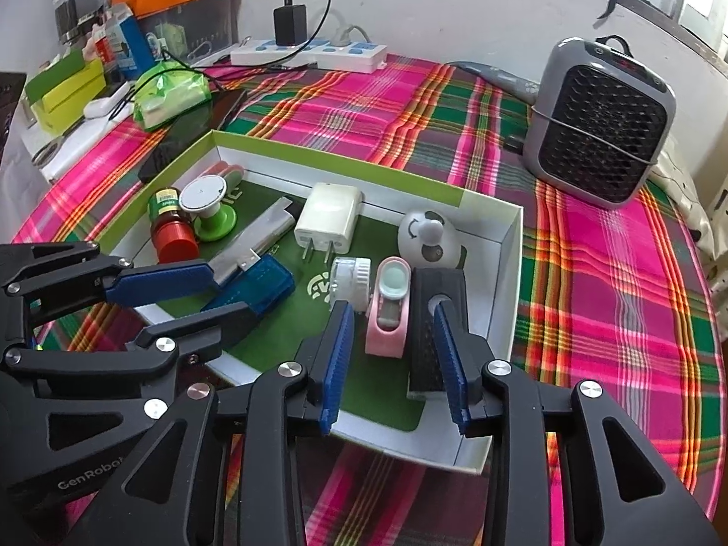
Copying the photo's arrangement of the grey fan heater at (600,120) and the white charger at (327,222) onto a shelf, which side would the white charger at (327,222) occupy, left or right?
Left.

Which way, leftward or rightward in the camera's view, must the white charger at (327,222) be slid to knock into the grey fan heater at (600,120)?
Rightward.

